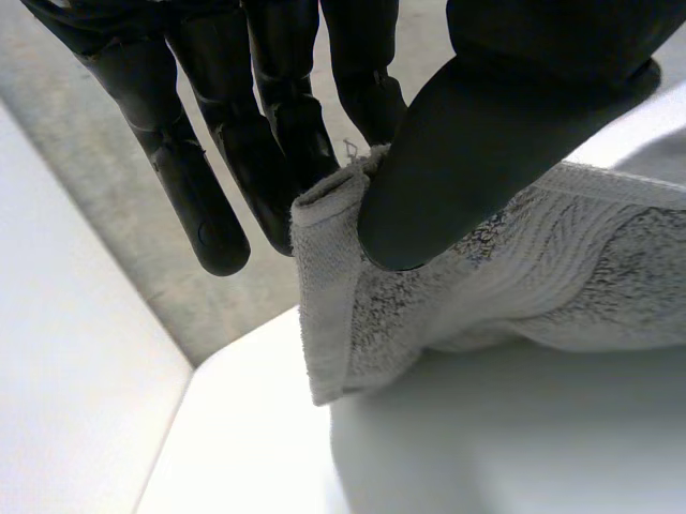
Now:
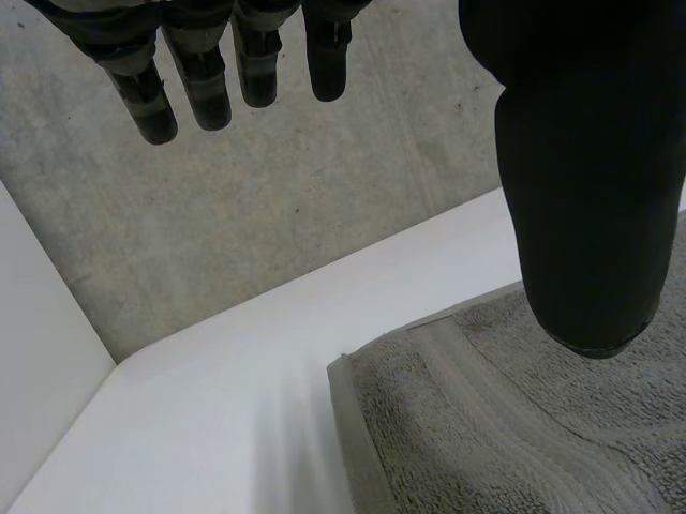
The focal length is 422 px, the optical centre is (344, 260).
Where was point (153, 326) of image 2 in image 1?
[222, 331]
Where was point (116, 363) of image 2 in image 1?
[195, 367]
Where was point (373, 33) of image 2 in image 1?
[397, 40]
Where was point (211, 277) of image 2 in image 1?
[270, 283]
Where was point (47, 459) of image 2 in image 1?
[161, 452]
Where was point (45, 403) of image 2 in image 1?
[150, 405]
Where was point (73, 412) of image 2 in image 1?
[171, 412]
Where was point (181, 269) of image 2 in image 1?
[243, 277]
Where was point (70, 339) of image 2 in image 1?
[156, 350]
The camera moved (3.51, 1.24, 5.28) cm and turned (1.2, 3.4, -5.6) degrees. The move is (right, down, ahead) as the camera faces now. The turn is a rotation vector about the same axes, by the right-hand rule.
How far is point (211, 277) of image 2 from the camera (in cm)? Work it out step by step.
Match in image 1: (270, 283)
Lens distortion: small
Corrected for the turn = (270, 283) rotated by (-1.2, -3.4, 5.6) degrees = (241, 284)
Shift in x = 241 - 211 = 30 px
Pixels from centre = 241 - 344 = -103 px
Depth = (focal length · move right - pixels from centre · move ahead) / shift = (422 · 3.51 - (-103) · 5.28) / 30 = (1481.22 - (-543.84)) / 30 = 2025.06 / 30 = 67.5 cm
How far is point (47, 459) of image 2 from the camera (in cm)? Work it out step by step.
Match in image 1: (161, 452)
Lens distortion: small
Corrected for the turn = (161, 452) rotated by (-1.2, -3.4, 5.6) degrees = (109, 448)
Shift in x = 109 - 47 = 62 px
Pixels from centre = 109 - 344 = -235 px
Depth = (focal length · move right - pixels from centre · move ahead) / shift = (422 · 3.51 - (-235) · 5.28) / 62 = (1481.22 - (-1240.8)) / 62 = 2722.02 / 62 = 43.9 cm
